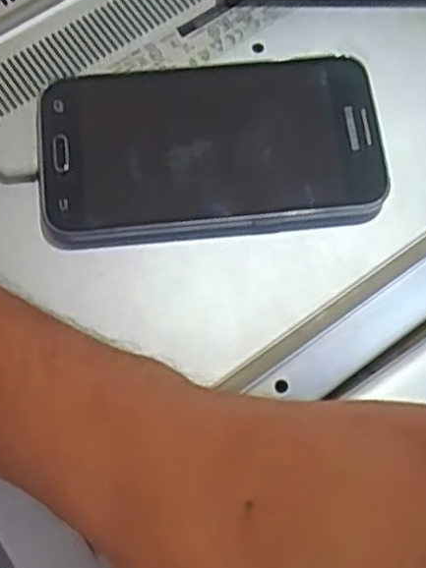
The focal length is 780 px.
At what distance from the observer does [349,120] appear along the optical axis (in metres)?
0.30

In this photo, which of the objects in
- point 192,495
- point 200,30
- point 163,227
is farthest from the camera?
point 200,30

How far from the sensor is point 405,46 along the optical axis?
31.7 cm

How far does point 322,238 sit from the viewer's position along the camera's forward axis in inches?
11.74

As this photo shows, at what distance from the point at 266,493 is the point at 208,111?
0.570 ft

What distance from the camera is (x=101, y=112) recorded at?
300mm

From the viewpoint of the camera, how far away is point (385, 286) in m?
0.29

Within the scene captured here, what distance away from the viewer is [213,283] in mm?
292

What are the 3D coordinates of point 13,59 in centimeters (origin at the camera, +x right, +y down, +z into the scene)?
(-8.0, -9.1, 31.3)

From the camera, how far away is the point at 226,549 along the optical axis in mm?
161

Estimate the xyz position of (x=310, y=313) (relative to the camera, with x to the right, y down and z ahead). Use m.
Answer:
(0.036, 0.011, 0.288)

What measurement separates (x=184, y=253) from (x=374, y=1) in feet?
0.44

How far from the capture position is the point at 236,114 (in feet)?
0.98

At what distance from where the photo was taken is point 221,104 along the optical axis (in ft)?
0.99

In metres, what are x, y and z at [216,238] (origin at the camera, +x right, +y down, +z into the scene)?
(0.001, -0.017, 0.296)

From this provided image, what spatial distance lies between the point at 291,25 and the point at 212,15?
3.4cm

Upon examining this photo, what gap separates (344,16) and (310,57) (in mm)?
28

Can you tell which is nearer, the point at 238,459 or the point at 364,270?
the point at 238,459

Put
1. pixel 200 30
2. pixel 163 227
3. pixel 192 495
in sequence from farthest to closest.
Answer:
pixel 200 30 > pixel 163 227 > pixel 192 495

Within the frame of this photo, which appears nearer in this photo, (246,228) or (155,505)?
(155,505)

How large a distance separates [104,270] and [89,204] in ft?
0.09

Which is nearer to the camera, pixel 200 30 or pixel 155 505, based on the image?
pixel 155 505
